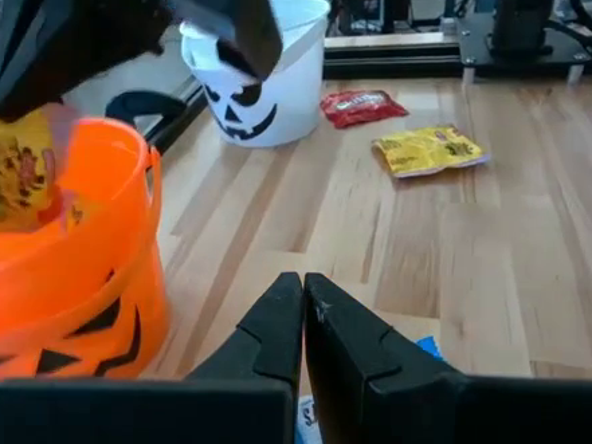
The scene depth at the point at (262, 318) is 3 inches.
Seen from the camera, the point at (227, 113) lies at a depth of 17 inches.
The point at (290, 20) and the point at (138, 199) sit about 13 inches from each other.
